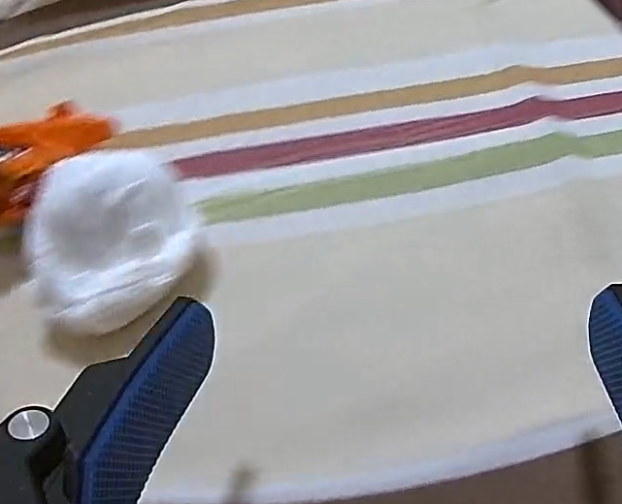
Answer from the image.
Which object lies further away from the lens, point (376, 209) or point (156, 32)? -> Point (156, 32)
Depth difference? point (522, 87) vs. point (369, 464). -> About 67 millimeters
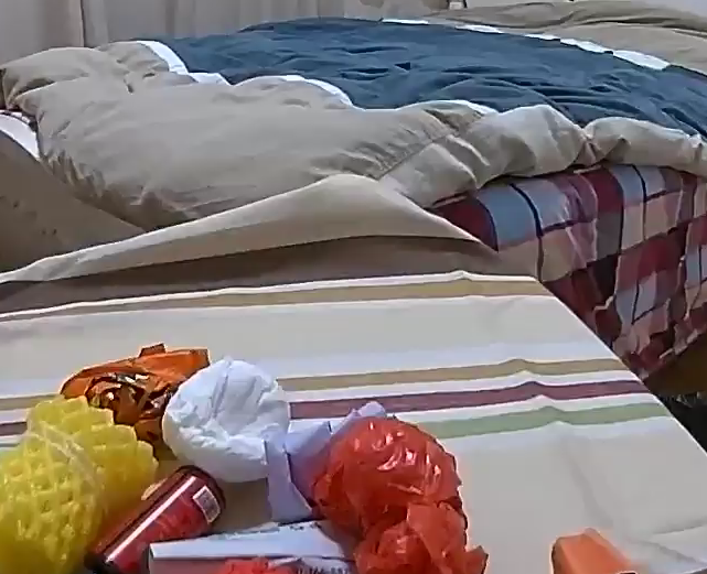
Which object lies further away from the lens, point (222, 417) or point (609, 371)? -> Point (609, 371)
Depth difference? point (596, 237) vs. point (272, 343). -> About 414 millimeters
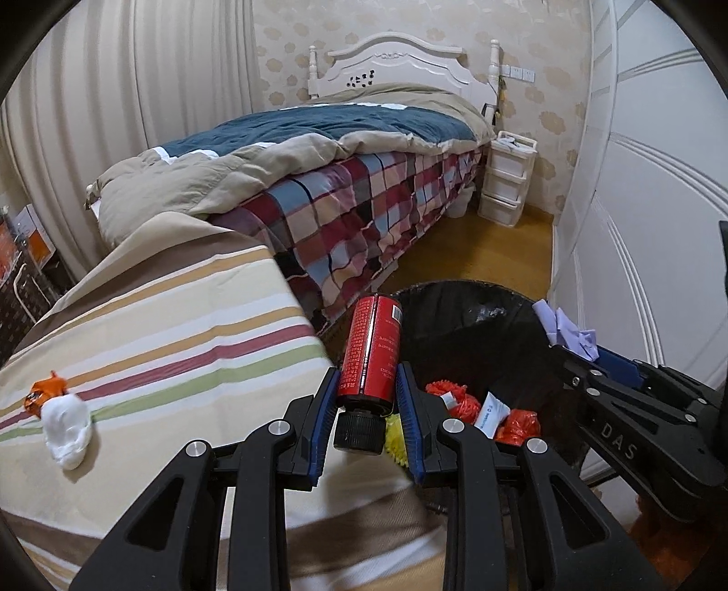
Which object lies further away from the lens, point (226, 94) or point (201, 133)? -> Point (226, 94)
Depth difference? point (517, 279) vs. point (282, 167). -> About 797 millimeters
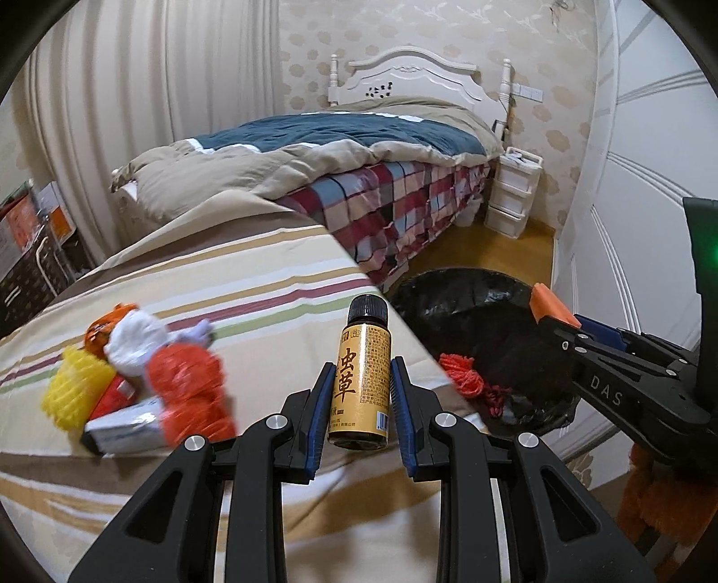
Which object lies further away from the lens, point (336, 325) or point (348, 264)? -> Point (348, 264)
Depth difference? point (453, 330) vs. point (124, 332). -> About 245 millimeters
